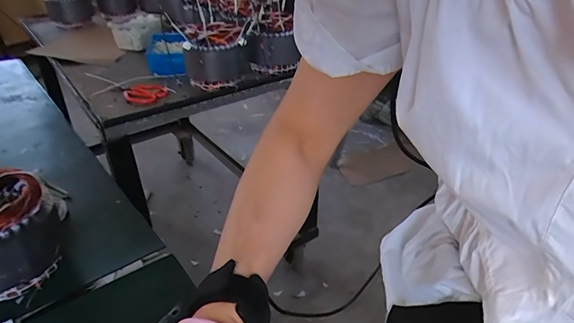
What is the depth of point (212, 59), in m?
0.951
